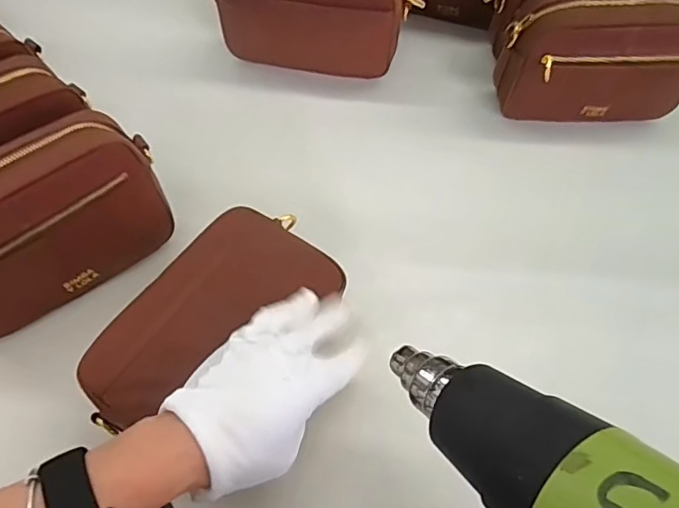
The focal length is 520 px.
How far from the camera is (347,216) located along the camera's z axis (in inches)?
19.74

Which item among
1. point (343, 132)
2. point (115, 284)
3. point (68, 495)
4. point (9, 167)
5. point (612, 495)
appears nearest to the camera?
point (612, 495)

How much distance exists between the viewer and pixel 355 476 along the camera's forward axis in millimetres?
385

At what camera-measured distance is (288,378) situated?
0.325 meters

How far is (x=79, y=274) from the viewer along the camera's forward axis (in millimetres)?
429

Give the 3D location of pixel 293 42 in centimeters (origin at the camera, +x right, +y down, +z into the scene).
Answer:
(-4.9, -22.5, 56.5)

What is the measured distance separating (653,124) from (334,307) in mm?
425

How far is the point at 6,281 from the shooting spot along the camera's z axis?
0.386 metres

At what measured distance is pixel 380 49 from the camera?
552 mm

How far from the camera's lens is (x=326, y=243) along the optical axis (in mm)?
474

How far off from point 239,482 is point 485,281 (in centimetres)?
28.8

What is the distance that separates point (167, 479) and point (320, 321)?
0.494ft

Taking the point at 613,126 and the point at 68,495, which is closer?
the point at 68,495

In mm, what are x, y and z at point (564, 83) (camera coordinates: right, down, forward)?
(218, -165, 514)

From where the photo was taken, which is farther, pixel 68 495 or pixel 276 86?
pixel 276 86

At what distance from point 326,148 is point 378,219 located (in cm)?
9.6

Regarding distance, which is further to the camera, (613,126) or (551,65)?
(613,126)

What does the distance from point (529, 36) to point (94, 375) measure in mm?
469

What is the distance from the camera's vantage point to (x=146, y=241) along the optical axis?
1.505ft

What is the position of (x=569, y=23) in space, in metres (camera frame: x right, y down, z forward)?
(0.206, -0.205, 0.475)

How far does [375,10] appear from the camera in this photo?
1.704 ft

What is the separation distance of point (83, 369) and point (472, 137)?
0.445 m

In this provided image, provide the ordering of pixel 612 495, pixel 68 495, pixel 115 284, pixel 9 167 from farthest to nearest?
1. pixel 115 284
2. pixel 9 167
3. pixel 68 495
4. pixel 612 495
